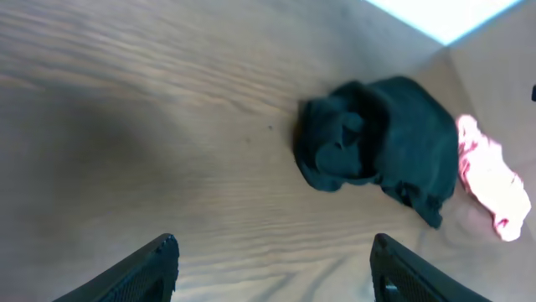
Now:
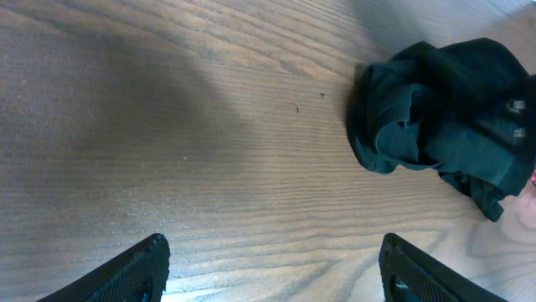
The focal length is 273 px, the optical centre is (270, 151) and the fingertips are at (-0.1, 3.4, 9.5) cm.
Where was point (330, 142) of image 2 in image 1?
[281, 167]
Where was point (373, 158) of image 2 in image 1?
[319, 178]
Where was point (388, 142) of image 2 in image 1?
[329, 162]
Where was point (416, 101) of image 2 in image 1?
[347, 127]
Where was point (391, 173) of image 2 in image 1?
[338, 191]
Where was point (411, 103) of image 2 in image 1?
[343, 129]
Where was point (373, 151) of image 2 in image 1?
[317, 172]
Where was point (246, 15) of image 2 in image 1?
[199, 66]
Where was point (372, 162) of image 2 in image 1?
[318, 182]
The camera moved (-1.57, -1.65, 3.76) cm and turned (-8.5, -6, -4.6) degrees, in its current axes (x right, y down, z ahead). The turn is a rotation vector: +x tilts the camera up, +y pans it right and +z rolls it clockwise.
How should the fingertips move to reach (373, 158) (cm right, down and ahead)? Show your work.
Same point in image 1: (319, 178)
Lens distortion: small
Without the rotation = (319, 178) rotated by (8.5, 6, 4.6) degrees = (348, 143)
Parallax in x = 348 − 373 = -25 px
Pixels from centre = 348 − 270 = 78 px
Depth = (focal length × move right − pixels from centre × move ahead) / parallax = (273 × (-1.57) − 78 × 3.76) / (-25) = (-428.61 − 293.28) / (-25) = -721.89 / (-25) = 28.9 cm
Right of the camera = (x − centre x) × depth / focal length = (373 − 270) × 28.9 / 273 = 10.9 cm
Down from the camera = (y − centre y) × depth / focal length = (158 − 151) × 28.9 / 273 = 0.7 cm
Offset = (right, down, depth) − fingertips = (10.9, 0.7, 28.9) − (-0.1, 3.4, 9.5) = (11.0, -2.7, 19.4) cm
Is that point where the fingertips would close? no
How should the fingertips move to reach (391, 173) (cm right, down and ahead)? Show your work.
Same point in image 1: (338, 191)
Lens distortion: small
Without the rotation = (338, 191) rotated by (8.5, 6, 4.6) degrees = (366, 157)
Parallax in x = 366 − 391 = -25 px
Pixels from centre = 366 − 270 = 96 px
Depth = (focal length × move right − pixels from centre × move ahead) / parallax = (273 × (-1.57) − 96 × 3.76) / (-25) = (-428.61 − 360.96) / (-25) = -789.57 / (-25) = 31.6 cm
Right of the camera ≈ 14.2 cm
Down from the camera ≈ 2.5 cm
Offset = (right, down, depth) − fingertips = (14.2, 2.5, 31.6) − (-0.1, 3.4, 9.5) = (14.3, -0.9, 22.1) cm
Is that point where the fingertips would close? no
